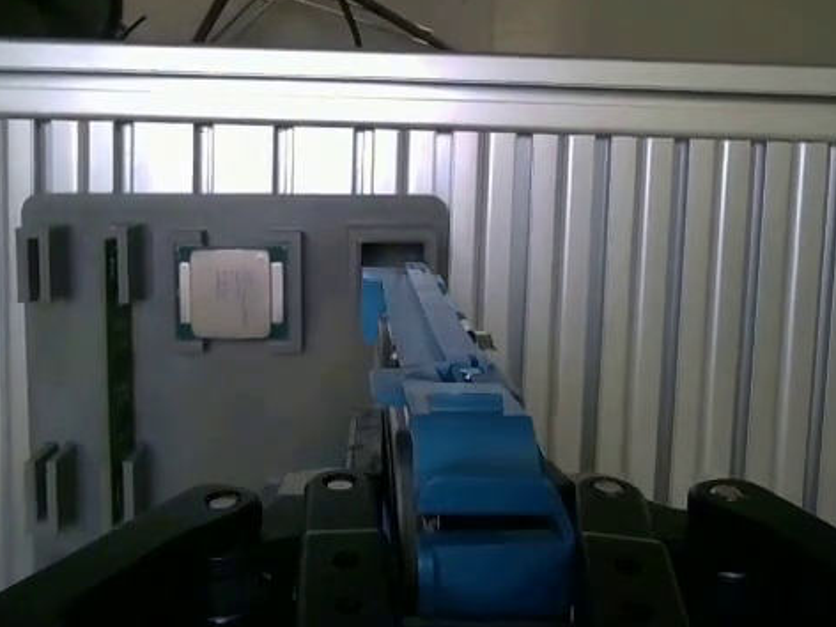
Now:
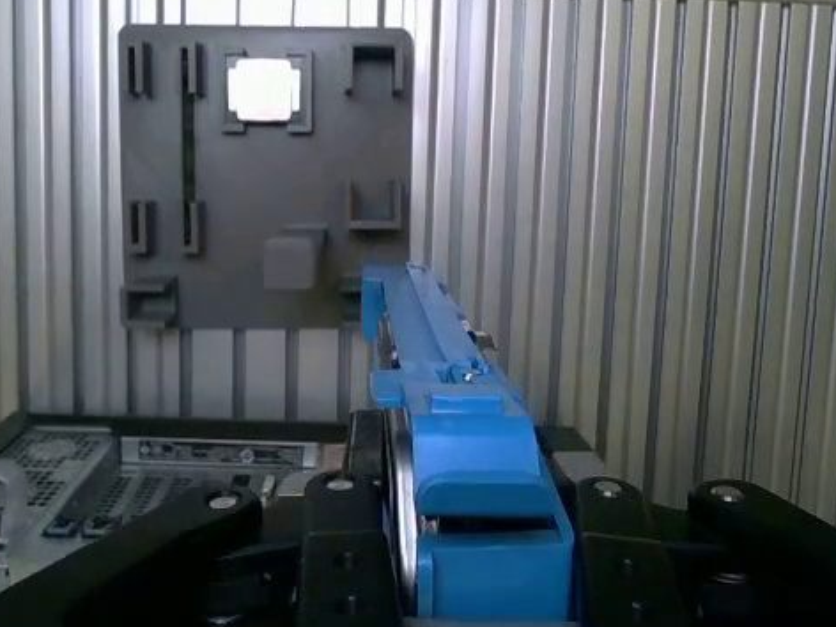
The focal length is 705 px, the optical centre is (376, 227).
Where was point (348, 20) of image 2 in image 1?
[354, 182]
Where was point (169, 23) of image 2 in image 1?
[96, 192]
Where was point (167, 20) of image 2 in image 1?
[93, 186]
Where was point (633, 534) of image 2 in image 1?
on the gripper
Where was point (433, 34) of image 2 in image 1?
[476, 194]
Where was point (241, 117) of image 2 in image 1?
[199, 333]
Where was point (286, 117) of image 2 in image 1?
[263, 333]
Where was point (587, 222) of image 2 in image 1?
[699, 464]
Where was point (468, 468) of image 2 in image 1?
moved
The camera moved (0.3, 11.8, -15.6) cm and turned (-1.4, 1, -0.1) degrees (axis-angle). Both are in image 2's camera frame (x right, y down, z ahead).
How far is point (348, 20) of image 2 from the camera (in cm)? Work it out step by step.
Match in image 1: (354, 182)
Lens distortion: small
Corrected for the turn = (354, 182) rotated by (1.4, -1, 0.1) degrees = (342, 165)
Parallax in y = 165 - 20 = 145 px
Pixels from centre = 165 - 227 = -62 px
Depth = (focal length * move down - pixels from centre * move ahead) / parallax = (705 * 11.8 - (-62) * (-15.6)) / 145 = (8319 - 967.2) / 145 = 7351.8 / 145 = 50.7 cm
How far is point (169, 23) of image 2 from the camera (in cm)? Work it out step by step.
Match in image 1: (96, 192)
Lens distortion: small
Corrected for the turn = (96, 192) rotated by (1.4, -1, 0.1) degrees = (81, 174)
Parallax in y = 174 - 23 = 151 px
Pixels from centre = 174 - 227 = -53 px
Depth = (focal length * move down - pixels from centre * move ahead) / parallax = (705 * 11.8 - (-53) * (-15.6)) / 151 = (8319 - 826.8) / 151 = 7492.2 / 151 = 49.6 cm
